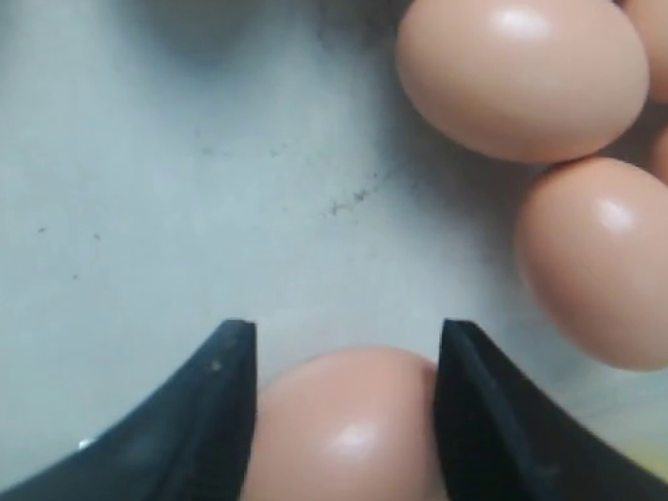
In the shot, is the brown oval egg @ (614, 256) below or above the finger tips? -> above
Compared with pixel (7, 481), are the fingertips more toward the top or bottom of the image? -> top
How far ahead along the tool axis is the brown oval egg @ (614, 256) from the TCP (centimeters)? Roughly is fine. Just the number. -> 2
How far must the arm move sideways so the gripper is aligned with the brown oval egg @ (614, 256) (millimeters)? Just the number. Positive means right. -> 56
